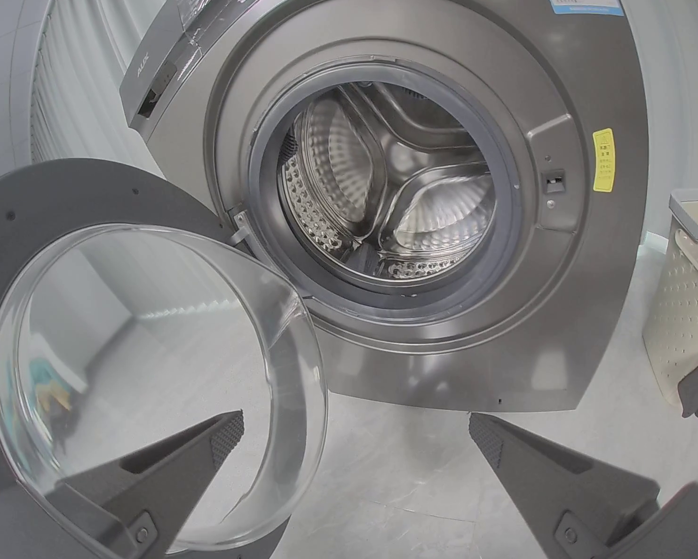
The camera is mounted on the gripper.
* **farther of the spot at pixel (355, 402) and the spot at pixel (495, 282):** the spot at pixel (355, 402)
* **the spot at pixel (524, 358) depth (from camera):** 30cm
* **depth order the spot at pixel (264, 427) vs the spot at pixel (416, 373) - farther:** the spot at pixel (264, 427)
